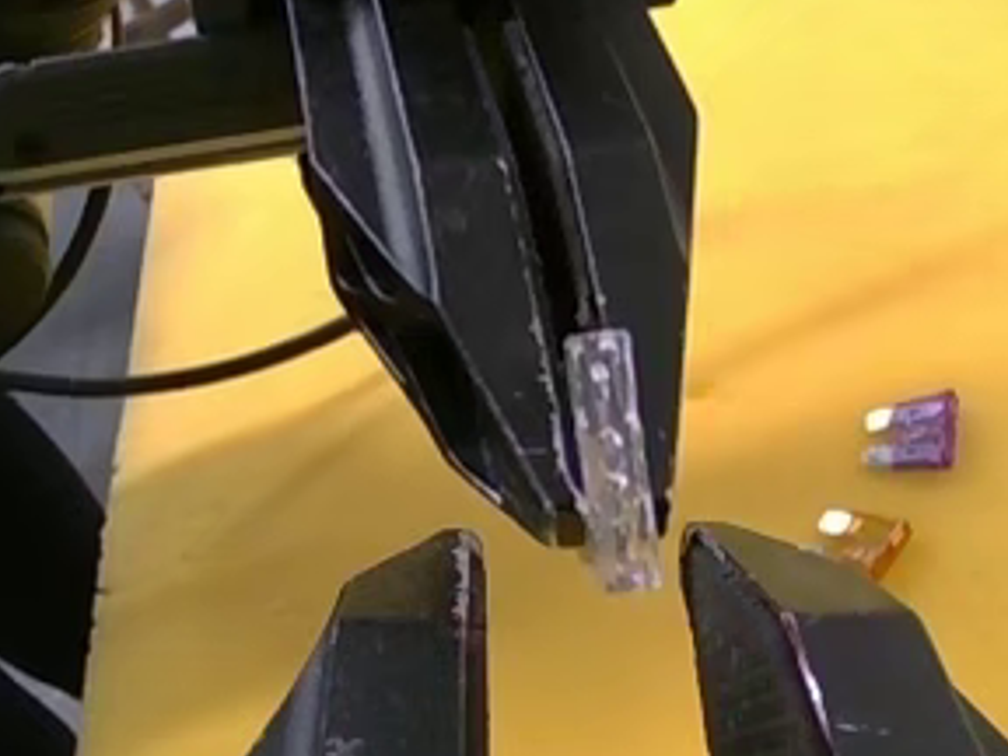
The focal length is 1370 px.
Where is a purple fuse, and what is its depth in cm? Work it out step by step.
Pixel: (911, 428)
Opposite edges: (866, 430), (957, 430)
Size in the image = 957 − 866 = 91 px
Real size ≈ 1.8 cm
Distance = focal length × real size / size in the image = 1370 × 1.8 / 91 = 27.1 cm
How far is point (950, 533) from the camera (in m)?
0.260
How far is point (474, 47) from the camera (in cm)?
13.3
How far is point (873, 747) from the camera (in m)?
0.069
